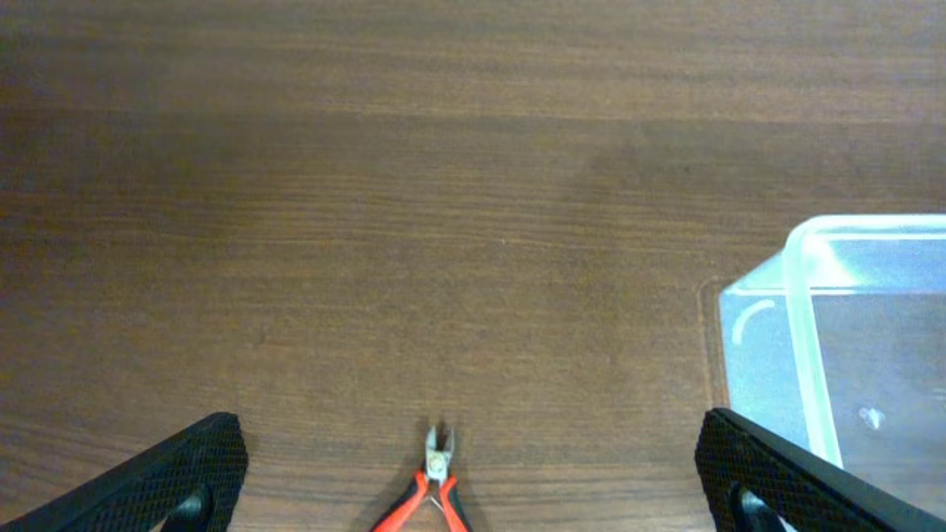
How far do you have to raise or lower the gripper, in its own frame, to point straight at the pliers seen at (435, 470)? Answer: 15.6 centimetres down
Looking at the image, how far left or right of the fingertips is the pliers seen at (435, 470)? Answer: 2.2 centimetres left
